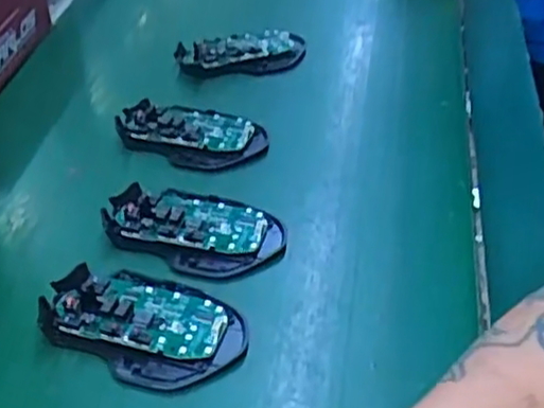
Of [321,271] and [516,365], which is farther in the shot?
[321,271]

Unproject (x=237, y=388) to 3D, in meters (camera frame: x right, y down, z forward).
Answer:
(-0.018, 0.096, 0.380)

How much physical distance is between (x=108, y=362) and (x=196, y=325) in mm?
52

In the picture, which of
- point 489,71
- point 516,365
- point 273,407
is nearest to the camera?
point 516,365

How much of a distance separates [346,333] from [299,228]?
0.097 metres

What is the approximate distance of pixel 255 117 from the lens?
23.91 inches

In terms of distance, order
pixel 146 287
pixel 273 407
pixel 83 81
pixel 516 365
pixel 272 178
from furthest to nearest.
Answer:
pixel 83 81 → pixel 272 178 → pixel 146 287 → pixel 273 407 → pixel 516 365

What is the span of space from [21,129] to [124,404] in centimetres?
35.7

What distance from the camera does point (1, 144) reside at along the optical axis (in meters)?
0.616

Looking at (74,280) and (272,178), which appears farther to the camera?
(272,178)

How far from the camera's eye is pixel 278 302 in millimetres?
430

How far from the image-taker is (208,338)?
0.397m

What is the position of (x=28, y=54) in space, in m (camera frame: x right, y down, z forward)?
(-0.234, -0.143, 0.696)

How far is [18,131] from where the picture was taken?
0.643 meters

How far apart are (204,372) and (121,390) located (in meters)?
0.045

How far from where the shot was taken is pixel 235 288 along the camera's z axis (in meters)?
0.438

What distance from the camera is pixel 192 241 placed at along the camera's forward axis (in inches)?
18.14

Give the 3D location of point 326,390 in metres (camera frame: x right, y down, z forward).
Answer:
(0.027, 0.096, 0.383)

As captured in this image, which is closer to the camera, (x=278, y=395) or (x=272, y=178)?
(x=278, y=395)

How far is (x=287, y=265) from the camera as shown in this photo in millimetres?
458

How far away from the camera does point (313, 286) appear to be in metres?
0.442

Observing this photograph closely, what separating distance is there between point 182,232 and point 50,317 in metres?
0.100

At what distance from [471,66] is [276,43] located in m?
0.168
